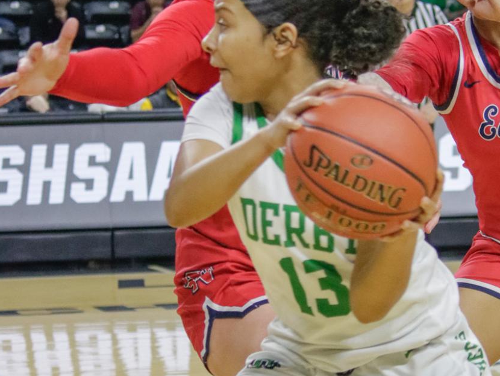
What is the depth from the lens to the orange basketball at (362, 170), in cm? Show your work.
Edge pixels: (357, 83), (357, 240)
True size across the view ~ 26.4 cm
Size in the image = 240 - 83 = 157 px
Focal length ~ 1470 px
Distance from the camera = focal length * true size / size in the image = 1470 * 26.4 / 157 = 247.2 cm
